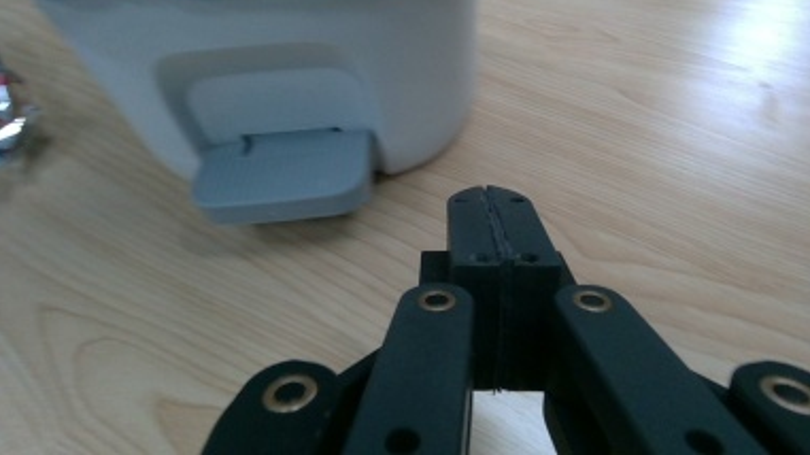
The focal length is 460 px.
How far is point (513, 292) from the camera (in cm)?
7.8
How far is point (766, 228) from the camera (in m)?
0.183
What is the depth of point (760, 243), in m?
0.179
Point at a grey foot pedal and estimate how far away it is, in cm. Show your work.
Pixel: (281, 175)
Opposite edges: (195, 185), (370, 169)
Apparent span = sqrt((370 - 195)^2 + (185 - 169)^2) = 176 px
Physical span ≈ 6.6 cm
Depth = focal length * physical span / apparent span = 460 * 6.6 / 176 = 17.2 cm
